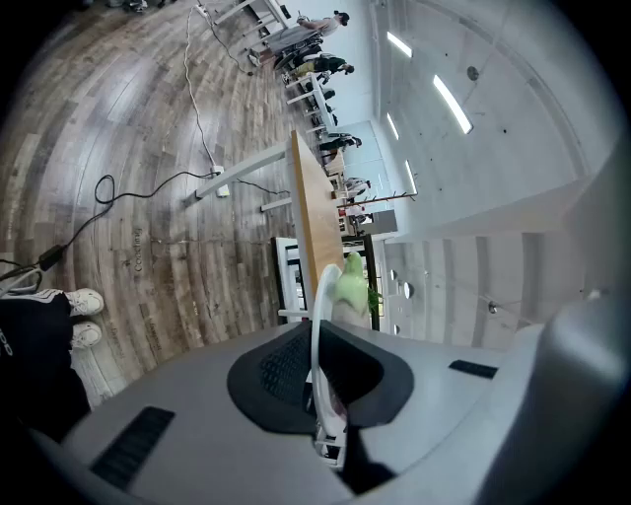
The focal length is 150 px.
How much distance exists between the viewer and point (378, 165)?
15.774 ft

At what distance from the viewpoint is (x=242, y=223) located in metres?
1.12

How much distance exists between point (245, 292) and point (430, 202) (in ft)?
18.19

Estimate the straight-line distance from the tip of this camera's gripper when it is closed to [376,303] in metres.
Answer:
1.03

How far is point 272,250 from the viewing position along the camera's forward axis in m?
1.48

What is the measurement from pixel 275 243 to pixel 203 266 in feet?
2.58

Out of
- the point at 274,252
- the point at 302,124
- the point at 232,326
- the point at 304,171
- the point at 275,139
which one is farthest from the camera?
the point at 302,124

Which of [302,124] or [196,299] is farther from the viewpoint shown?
[302,124]

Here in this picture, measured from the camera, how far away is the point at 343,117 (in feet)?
15.57

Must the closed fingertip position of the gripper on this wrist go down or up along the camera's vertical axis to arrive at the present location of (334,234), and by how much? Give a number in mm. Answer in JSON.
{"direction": "up", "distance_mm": 164}

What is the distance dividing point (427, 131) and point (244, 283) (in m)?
5.67

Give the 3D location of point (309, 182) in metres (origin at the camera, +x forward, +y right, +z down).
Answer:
(0.569, -0.024, -0.275)

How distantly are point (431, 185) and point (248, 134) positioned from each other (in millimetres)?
5075

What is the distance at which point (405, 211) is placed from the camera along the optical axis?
15.581 feet

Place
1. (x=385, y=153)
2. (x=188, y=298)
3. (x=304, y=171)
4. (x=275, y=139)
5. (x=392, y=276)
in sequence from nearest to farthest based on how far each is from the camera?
1. (x=304, y=171)
2. (x=188, y=298)
3. (x=275, y=139)
4. (x=385, y=153)
5. (x=392, y=276)

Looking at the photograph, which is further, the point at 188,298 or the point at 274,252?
the point at 274,252

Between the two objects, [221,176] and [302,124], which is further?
[302,124]

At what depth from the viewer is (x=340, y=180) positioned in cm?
214.3

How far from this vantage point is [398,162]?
4464 mm

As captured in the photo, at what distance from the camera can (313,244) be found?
52.0 cm

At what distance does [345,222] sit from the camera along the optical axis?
2161 mm

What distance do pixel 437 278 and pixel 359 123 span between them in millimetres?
6498

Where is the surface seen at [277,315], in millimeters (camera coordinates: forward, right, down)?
(1415, -379, 649)

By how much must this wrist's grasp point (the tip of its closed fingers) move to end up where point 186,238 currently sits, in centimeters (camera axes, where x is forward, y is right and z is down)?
(57.4, -72.7, -12.6)

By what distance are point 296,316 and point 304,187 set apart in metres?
1.24

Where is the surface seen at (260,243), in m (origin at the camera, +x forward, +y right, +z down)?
(1.323, -0.499, -0.073)

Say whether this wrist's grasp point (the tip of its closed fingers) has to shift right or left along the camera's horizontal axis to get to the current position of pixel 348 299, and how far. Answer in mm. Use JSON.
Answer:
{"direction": "right", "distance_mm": 21}
